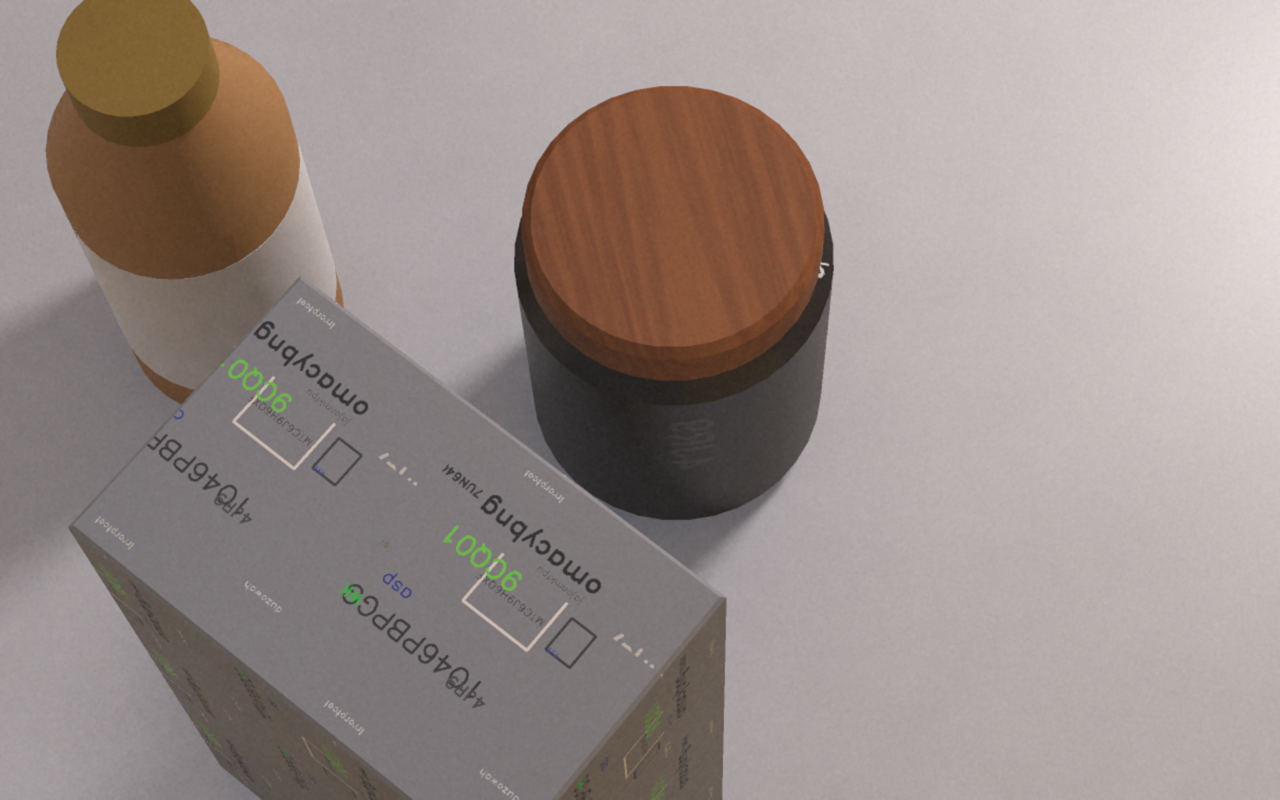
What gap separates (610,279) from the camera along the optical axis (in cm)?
56.7

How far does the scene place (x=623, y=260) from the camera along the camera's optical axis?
56.8 centimetres

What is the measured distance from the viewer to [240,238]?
1.914ft

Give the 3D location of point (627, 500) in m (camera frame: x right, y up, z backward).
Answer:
(-0.003, -0.023, -0.637)

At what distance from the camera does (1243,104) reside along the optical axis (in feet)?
2.25

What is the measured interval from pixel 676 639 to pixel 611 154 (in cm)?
14.1

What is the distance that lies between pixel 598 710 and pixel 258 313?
0.603 feet

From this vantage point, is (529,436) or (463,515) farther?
(529,436)

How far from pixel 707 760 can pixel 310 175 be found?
20.3cm

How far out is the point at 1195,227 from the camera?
675mm

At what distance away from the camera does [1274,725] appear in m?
0.63

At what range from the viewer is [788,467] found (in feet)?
2.12

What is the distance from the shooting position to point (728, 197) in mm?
573

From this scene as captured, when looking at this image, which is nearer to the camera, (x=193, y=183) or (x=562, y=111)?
(x=193, y=183)

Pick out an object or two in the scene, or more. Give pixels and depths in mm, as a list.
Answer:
- bottle (180, 183): 567 mm

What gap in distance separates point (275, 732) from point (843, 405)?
19.8cm

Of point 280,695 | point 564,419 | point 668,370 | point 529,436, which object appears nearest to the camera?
point 280,695

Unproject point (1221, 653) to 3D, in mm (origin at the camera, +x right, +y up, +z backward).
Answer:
(131, -57, -636)
